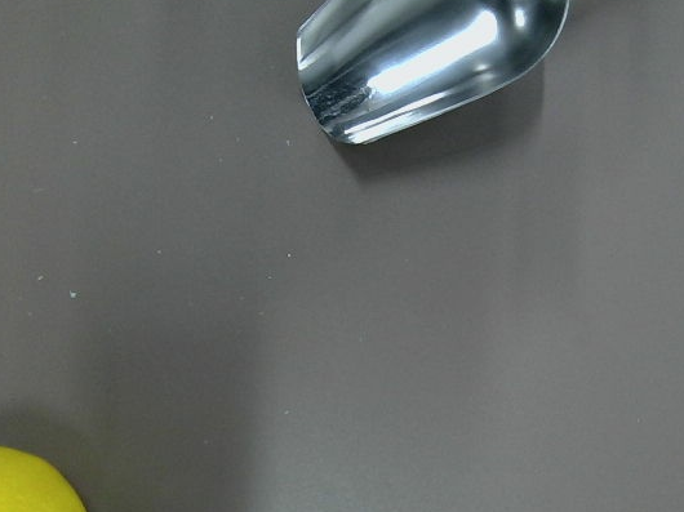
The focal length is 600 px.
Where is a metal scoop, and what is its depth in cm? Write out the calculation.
Location: (426, 62)
Endpoints: (297, 67), (533, 67)
Apparent size = 533 − 297 = 236 px
Actual size ≈ 12.5 cm
Distance = focal length × actual size ÷ apparent size = 600 × 12.5 ÷ 236 = 31.8 cm
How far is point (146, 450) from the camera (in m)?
0.33
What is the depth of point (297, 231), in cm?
33.3
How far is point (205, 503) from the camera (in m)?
0.33
